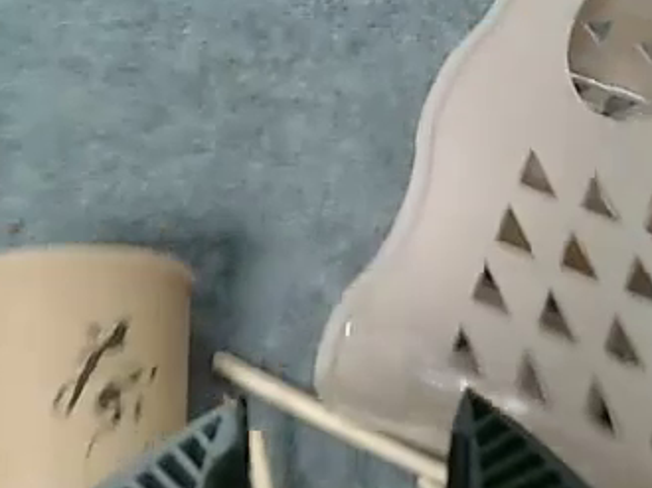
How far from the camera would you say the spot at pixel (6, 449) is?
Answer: 8.2 inches
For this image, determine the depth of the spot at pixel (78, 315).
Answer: 8.5 inches
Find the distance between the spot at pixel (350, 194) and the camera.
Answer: 11.1 inches
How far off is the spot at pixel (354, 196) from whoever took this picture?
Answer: 11.1 inches
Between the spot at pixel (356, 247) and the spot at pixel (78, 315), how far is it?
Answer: 3.7 inches
